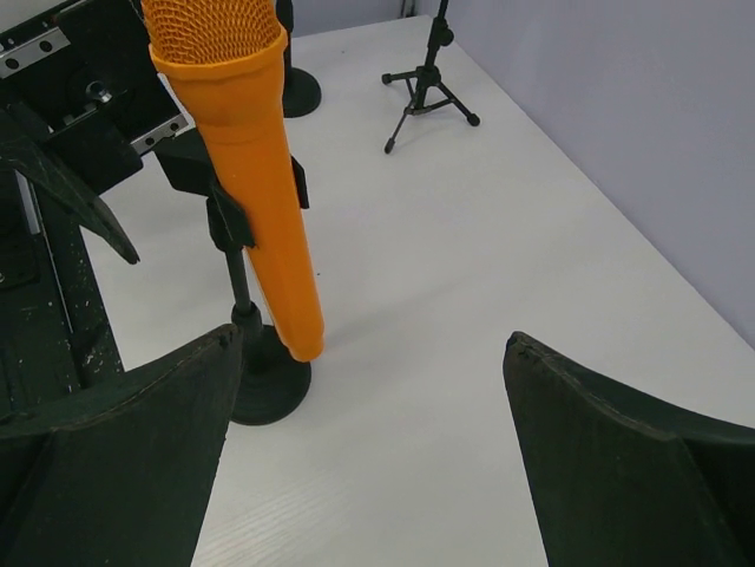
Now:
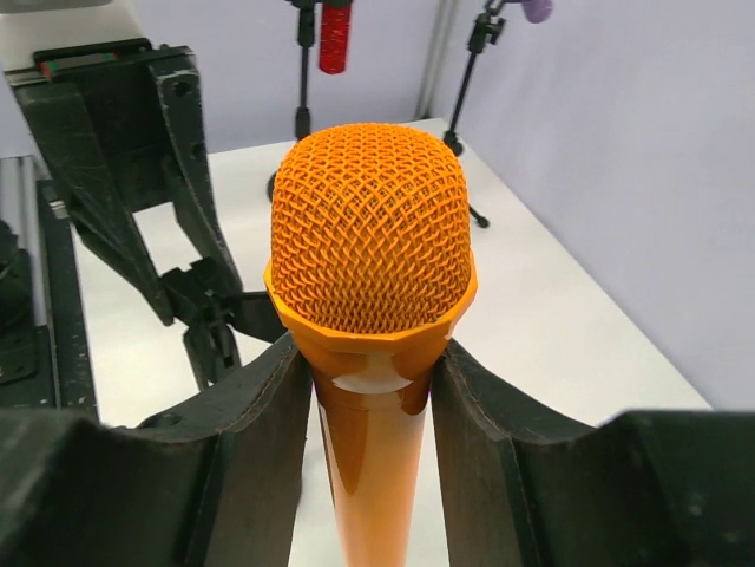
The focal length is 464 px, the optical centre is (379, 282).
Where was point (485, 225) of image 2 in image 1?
[476, 122]
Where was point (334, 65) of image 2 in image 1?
out of view
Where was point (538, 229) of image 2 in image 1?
[529, 127]
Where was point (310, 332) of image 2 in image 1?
moved
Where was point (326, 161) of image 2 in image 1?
moved
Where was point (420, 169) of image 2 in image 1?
out of view
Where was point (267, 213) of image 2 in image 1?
hidden
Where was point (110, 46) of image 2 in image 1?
out of view
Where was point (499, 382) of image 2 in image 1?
on the gripper
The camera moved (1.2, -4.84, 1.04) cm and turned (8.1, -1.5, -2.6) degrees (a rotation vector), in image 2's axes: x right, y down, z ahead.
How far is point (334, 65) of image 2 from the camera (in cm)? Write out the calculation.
Match in image 1: out of view, so can't triangulate
Depth ≈ 60.8 cm
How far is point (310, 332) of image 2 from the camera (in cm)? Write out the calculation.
Match in image 1: it moved, so can't triangulate
Depth ≈ 9.7 cm
